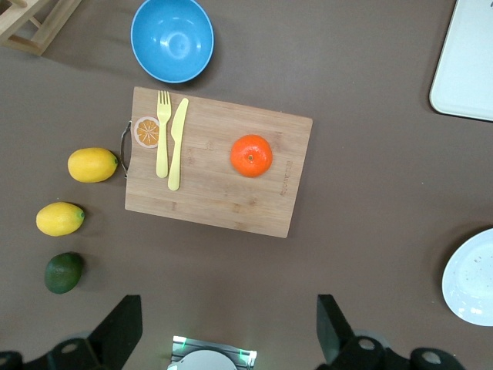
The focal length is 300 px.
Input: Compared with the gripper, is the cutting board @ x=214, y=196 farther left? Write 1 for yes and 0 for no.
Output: 1
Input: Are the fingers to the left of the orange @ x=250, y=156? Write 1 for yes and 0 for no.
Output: 1
